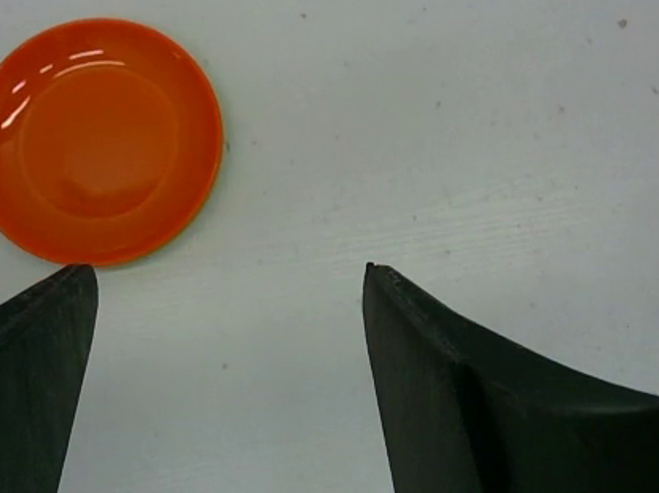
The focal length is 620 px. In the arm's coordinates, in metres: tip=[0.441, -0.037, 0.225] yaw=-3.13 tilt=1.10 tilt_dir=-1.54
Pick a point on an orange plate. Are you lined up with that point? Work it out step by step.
Orange plate: at (96, 129)
Spot straight below the gripper: (260, 319)
Offset right in the image ≈ -0.098 m
Offset up in the image ≈ 0.114 m
Image right, in the arm's axes = (cos(yaw), sin(yaw)) = (cos(-3.13), sin(-3.13)) = (-1.000, -0.012)
Image up, in the arm's axes = (-sin(yaw), cos(yaw)) = (0.012, -1.000)
Move = offset right * image right + offset up * image up = -0.098 * (-1.000, -0.012) + 0.114 * (0.012, -1.000) = (0.099, -0.113) m
New position = tip + move = (0.441, -0.037) + (0.099, -0.113) = (0.540, -0.150) m
Distance to move = sqrt(0.099^2 + (-0.113)^2) = 0.150 m
Lined up (within 0.02 m)? 0.150 >= 0.02, so no
